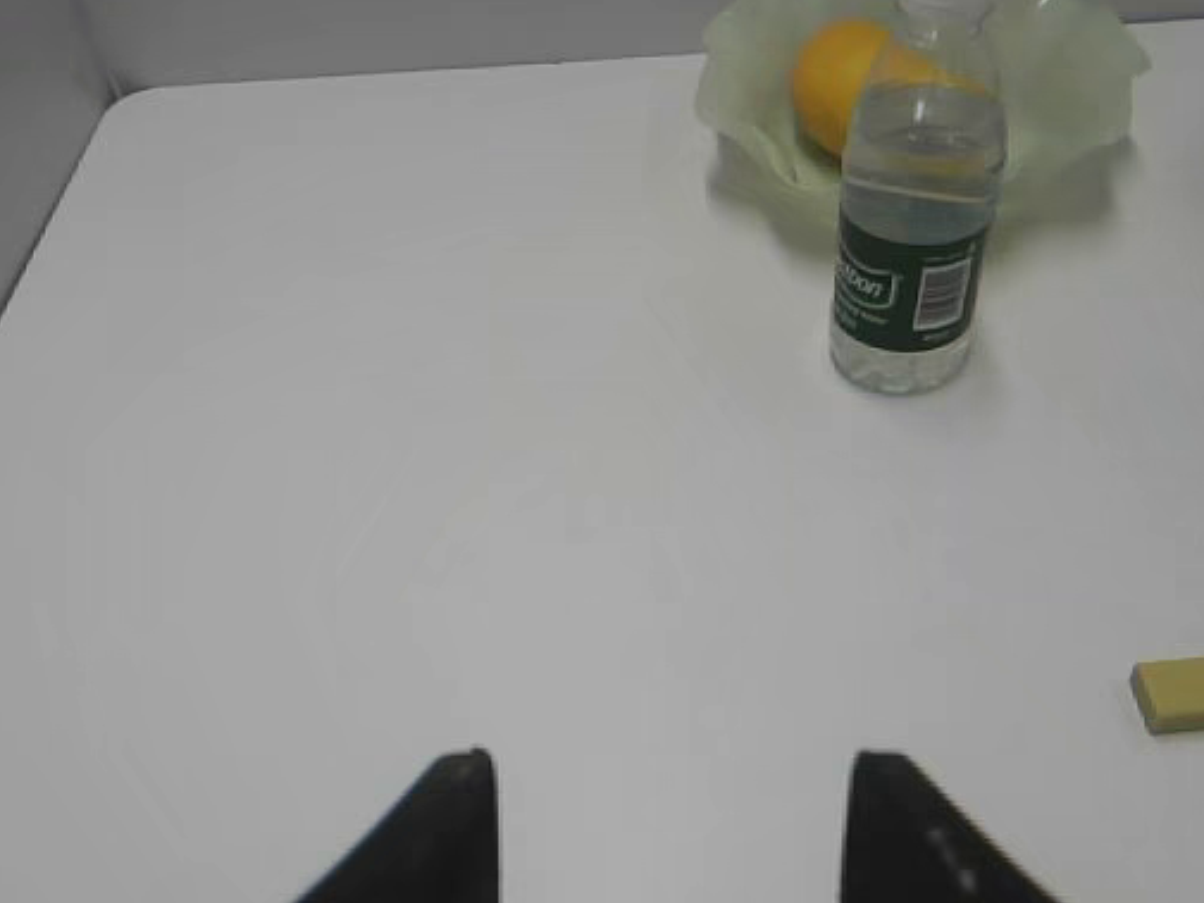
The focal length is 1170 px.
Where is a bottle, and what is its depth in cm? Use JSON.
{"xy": [923, 153], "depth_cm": 41.5}
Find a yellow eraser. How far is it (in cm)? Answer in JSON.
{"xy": [1200, 694], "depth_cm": 38.0}
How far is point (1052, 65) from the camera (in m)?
0.60
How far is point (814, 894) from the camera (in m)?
0.35
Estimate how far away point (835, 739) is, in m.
0.39
